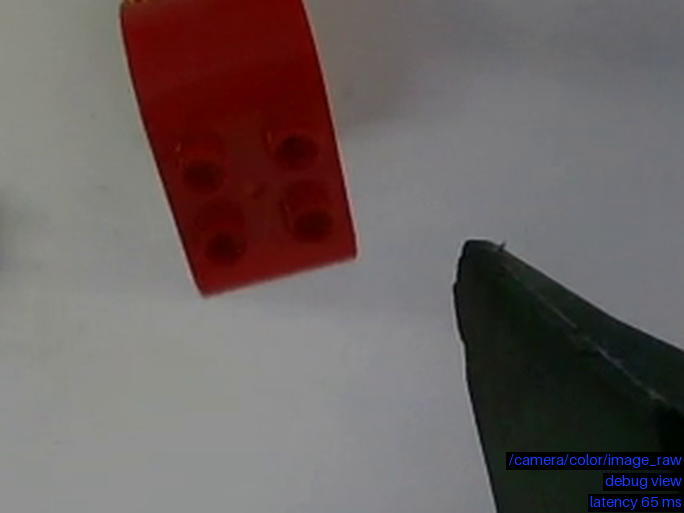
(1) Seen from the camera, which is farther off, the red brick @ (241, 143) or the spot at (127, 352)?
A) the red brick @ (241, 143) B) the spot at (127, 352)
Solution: B)
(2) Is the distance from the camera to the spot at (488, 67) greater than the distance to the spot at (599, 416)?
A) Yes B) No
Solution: A)
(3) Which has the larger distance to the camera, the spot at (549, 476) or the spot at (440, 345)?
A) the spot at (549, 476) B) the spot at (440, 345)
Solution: B)
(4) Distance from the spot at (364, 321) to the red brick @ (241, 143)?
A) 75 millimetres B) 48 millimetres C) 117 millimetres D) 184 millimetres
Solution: C)
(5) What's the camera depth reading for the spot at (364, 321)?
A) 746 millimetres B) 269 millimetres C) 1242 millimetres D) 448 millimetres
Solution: B)
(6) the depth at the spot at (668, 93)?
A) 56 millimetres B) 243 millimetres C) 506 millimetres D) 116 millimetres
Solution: B)
